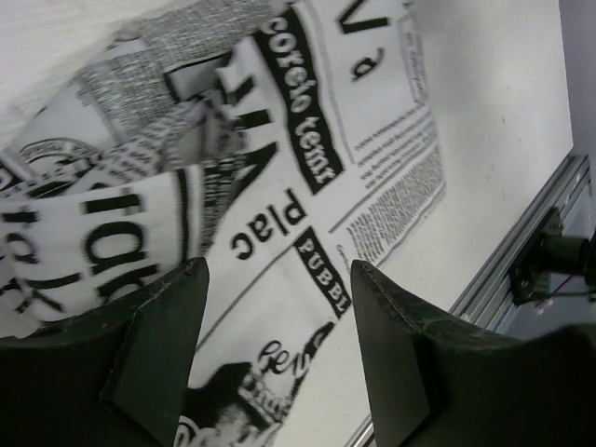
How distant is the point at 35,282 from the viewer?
14.3cm

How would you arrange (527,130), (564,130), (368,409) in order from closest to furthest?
1. (368,409)
2. (527,130)
3. (564,130)

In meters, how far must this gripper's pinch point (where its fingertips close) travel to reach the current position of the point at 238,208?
0.075

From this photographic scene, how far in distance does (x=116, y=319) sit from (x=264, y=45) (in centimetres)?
16.9

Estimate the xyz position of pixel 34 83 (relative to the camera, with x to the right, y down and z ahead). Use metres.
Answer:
(-0.124, -0.069, 0.175)

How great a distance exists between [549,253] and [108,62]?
640 mm

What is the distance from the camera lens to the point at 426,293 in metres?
0.401

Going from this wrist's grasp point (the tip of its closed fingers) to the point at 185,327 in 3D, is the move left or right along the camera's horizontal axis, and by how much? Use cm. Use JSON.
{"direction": "left", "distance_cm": 3.0}

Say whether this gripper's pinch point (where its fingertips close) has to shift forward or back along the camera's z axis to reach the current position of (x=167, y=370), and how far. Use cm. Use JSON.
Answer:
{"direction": "back", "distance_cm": 4.4}

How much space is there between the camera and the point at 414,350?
0.071 metres

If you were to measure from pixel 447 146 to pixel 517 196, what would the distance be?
0.211 meters

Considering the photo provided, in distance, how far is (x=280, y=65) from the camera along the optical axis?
0.686 ft

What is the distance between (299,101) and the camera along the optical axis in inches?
8.97

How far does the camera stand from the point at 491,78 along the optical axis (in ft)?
1.512

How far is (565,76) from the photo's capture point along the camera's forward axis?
0.630m

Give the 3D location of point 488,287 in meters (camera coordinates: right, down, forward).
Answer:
(0.270, 0.083, 0.497)

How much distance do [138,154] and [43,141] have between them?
0.133 ft

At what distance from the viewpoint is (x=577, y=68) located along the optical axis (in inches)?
25.40

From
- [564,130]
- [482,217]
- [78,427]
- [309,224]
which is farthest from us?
[564,130]

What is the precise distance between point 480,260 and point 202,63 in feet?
1.401

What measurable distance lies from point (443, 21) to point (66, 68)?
37.2 cm

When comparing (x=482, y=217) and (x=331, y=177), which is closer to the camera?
(x=331, y=177)

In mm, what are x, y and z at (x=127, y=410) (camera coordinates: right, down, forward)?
(-36, 41, 80)

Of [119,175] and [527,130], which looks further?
[527,130]

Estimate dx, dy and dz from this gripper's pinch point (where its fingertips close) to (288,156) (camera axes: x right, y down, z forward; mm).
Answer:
(4, -61, 83)

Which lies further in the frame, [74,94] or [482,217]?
[482,217]

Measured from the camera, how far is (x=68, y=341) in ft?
0.215
